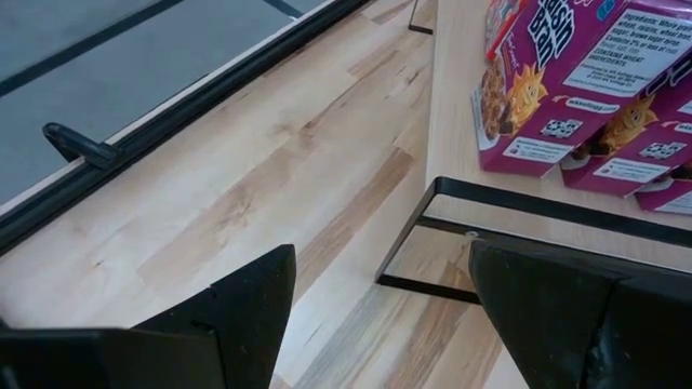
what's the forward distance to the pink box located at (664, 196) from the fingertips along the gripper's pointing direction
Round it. 12 centimetres ahead.
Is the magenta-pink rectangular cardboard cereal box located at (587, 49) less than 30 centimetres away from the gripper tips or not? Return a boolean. true
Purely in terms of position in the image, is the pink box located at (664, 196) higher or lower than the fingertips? The pink box located at (664, 196) is higher in the image.
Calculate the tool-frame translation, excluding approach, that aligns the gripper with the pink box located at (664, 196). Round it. Go 19 centimetres to the right and 2 centimetres down.
